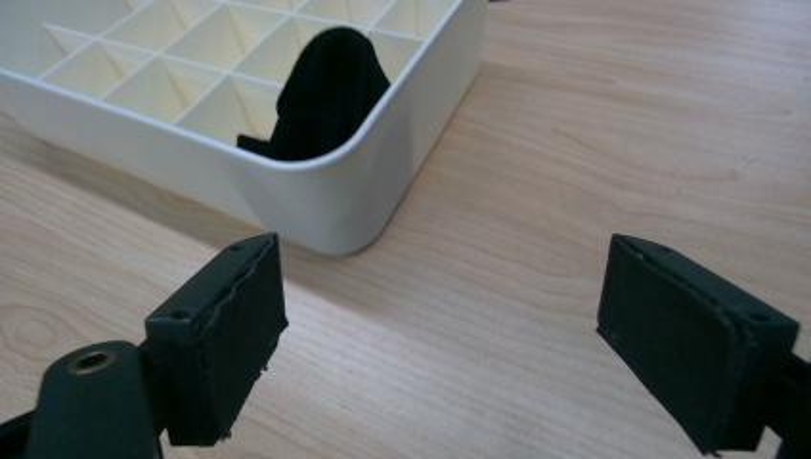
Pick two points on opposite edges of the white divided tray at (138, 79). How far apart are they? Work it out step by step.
Actual span ≈ 26.5 cm
Edges: (25, 127), (442, 127)
Span in the image = 442 − 25 = 417 px
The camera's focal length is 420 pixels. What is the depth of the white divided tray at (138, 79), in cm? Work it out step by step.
Distance from the camera = focal length × actual span / span in the image = 420 × 26.5 / 417 = 26.7 cm
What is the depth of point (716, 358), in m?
0.06
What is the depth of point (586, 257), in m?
0.20
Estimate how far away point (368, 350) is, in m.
0.19
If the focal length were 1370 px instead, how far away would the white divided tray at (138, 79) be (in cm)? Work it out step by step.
Distance from the camera = focal length × actual span / span in the image = 1370 × 26.5 / 417 = 87.1 cm
